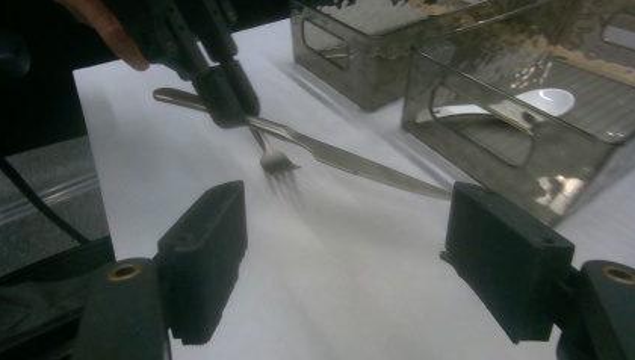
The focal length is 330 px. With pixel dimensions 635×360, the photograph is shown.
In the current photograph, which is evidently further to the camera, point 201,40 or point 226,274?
point 201,40

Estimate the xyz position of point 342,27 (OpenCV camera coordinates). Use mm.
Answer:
(23, -139, 300)

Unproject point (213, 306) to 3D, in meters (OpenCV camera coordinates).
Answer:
(-0.023, 0.028, 0.073)

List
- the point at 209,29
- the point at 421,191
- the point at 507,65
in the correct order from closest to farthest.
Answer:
the point at 209,29 < the point at 421,191 < the point at 507,65

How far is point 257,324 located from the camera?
18.6 cm

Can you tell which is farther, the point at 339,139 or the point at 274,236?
the point at 339,139

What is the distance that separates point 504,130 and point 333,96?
0.17 metres

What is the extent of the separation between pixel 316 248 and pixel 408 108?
0.15m

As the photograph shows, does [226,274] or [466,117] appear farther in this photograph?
[466,117]

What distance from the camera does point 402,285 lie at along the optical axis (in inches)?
7.87

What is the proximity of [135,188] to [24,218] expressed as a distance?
1.26 meters

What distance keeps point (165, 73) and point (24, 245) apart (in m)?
1.08

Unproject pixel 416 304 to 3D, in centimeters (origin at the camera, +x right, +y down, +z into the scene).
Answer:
(5.8, 7.3, 19.1)

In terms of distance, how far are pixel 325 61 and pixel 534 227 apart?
312 millimetres

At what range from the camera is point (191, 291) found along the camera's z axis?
66 mm

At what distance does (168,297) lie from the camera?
6.7cm

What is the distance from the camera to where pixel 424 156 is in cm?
28.1

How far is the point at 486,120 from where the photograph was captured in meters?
0.30

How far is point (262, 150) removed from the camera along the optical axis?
0.965ft

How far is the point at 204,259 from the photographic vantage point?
6.8 centimetres

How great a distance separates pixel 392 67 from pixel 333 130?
80 mm

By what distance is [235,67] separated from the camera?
22.3 cm

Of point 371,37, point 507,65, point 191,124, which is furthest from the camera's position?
point 507,65
